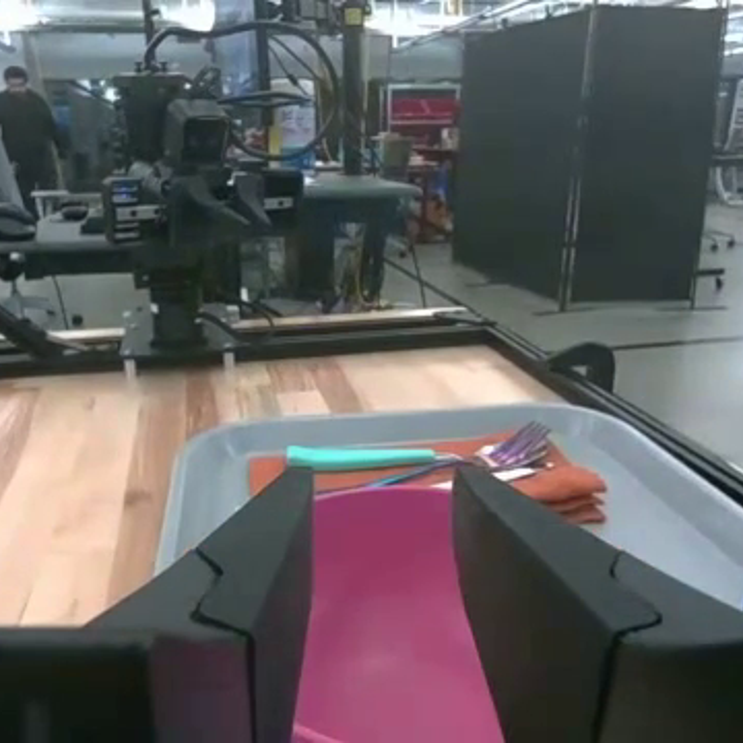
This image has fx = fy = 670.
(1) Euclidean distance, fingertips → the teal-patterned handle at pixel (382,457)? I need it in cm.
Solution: I'd put it at 41.1cm.
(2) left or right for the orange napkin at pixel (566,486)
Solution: Easy: right.
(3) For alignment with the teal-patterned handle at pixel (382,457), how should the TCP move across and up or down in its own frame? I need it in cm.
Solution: Shift 3.8cm right and 18.5cm down.
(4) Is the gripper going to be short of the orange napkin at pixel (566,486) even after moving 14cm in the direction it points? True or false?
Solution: true
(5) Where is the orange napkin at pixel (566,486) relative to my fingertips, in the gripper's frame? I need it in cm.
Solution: It's 15.7cm right, 17.3cm down and 30.1cm forward.
